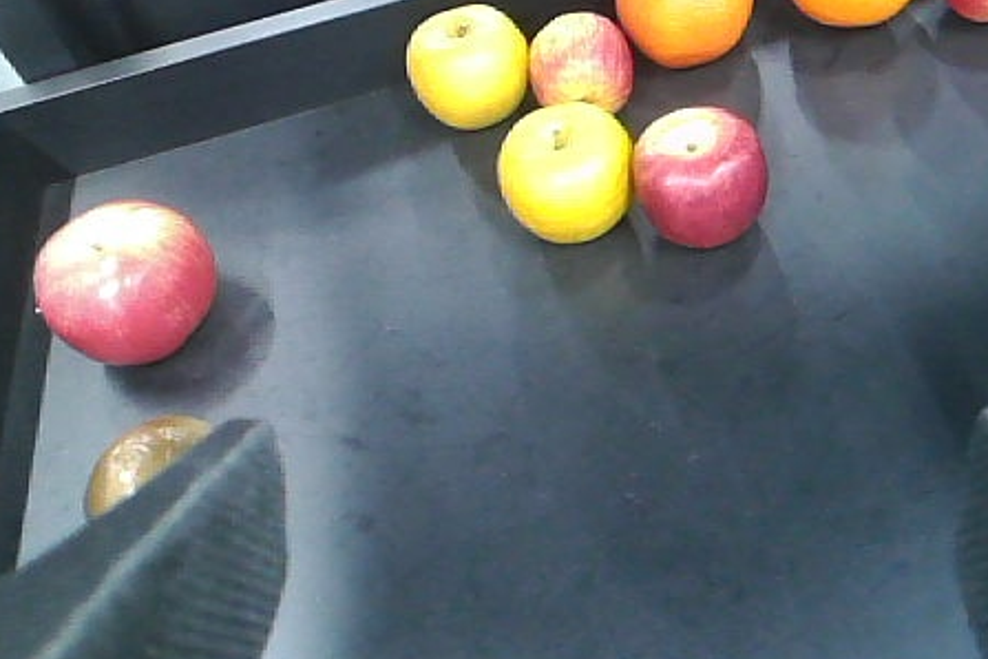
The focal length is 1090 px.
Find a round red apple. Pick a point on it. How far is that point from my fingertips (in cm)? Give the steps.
Where the fingertips would meet: at (627, 487), depth: about 12.0 cm
Round red apple: at (124, 277), depth: about 60.0 cm
Ahead = object depth - fingertip depth = 60.0 - 12.0 = 48.0 cm
Right of the fingertips: about -27.2 cm
Down from the fingertips: about 0.5 cm
Straight-line distance = sqrt(ahead^2 + right^2 + down^2) = sqrt(48.0^2 + (-27.2)^2 + 0.5^2) = 55.2 cm
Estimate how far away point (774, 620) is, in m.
0.49
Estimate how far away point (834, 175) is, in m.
0.67
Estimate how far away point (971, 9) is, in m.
0.72
